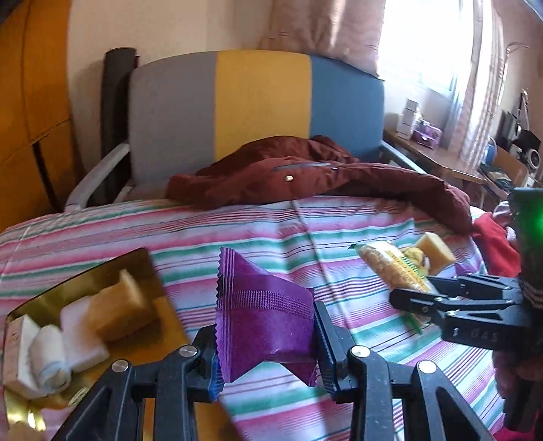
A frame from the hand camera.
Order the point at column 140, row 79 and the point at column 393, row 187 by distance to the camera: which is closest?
When the point at column 140, row 79 and the point at column 393, row 187 are compared by distance to the camera, the closer is the point at column 393, row 187.
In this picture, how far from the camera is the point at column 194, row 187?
The point at column 194, row 187 has a depth from the camera of 15.4 inches.
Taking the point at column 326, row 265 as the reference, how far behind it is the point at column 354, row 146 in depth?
The additional distance from the camera to the point at column 354, row 146, beyond the point at column 326, row 265, is 25.0 inches.
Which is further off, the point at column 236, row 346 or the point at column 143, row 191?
For the point at column 236, row 346 versus the point at column 143, row 191, the deeper object is the point at column 143, row 191.
